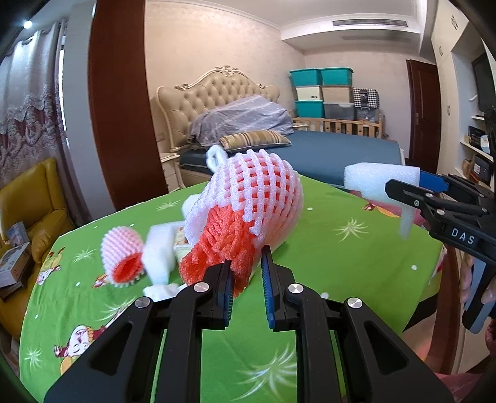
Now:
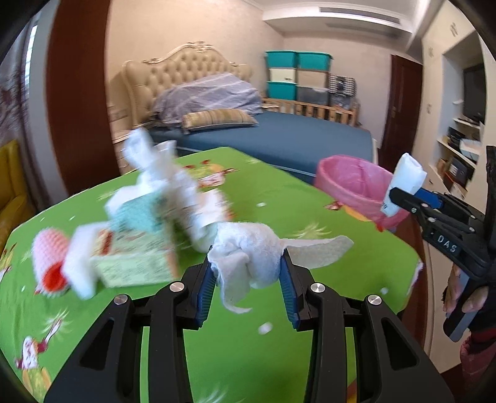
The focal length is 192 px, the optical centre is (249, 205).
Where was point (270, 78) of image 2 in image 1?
[297, 97]
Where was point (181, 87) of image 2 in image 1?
[215, 111]
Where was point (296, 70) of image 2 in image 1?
[321, 87]
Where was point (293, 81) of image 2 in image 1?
[319, 98]
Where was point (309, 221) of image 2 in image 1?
[350, 219]
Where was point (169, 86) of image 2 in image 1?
[202, 110]
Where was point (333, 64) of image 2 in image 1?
[354, 77]
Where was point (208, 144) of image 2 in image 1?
hidden
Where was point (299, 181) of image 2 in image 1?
[337, 190]
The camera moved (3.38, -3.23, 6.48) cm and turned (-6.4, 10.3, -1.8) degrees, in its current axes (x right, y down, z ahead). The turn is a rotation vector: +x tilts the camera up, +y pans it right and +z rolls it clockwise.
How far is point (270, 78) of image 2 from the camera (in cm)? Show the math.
Match in image 1: (297, 97)
Lens distortion: too large to triangulate
Depth by eye ≈ 313.2 cm
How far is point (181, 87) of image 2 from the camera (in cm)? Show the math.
Match in image 1: (215, 111)
Lens distortion: too large to triangulate
Depth by eye ≈ 145.5 cm
